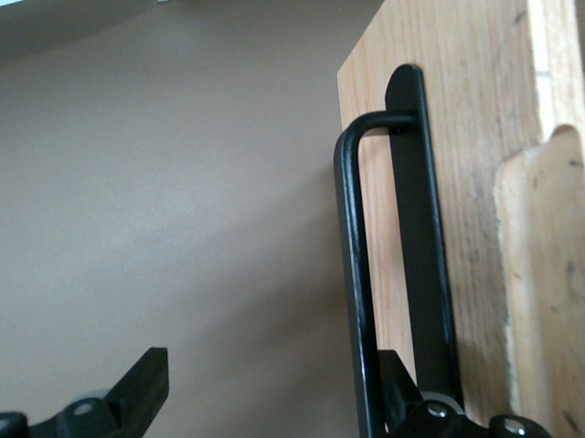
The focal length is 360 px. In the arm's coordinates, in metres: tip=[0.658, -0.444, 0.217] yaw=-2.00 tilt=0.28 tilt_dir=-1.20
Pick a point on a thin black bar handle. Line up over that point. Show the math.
Thin black bar handle: pixel (352, 237)
Where the gripper would land: (241, 280)
Gap right in the picture: about 0.028 m
Gap up in the picture: about 0.046 m
Picture right, in the arm's axes = (cos(yaw), sin(yaw)) = (cos(-2.00), sin(-2.00)) = (-0.416, -0.909)
Picture up, in the arm's axes = (-sin(yaw), cos(yaw)) = (0.909, -0.416)
Move = gap right * picture right + gap up * picture up = 0.028 * (-0.416, -0.909) + 0.046 * (0.909, -0.416) = (0.030, -0.045) m
New position = tip + move = (0.658, -0.444) + (0.030, -0.045) = (0.688, -0.489) m
Distance to move = sqrt(0.030^2 + (-0.045)^2) = 0.054 m
Already lined up (within 0.02 m)? 0.054 >= 0.02, so no
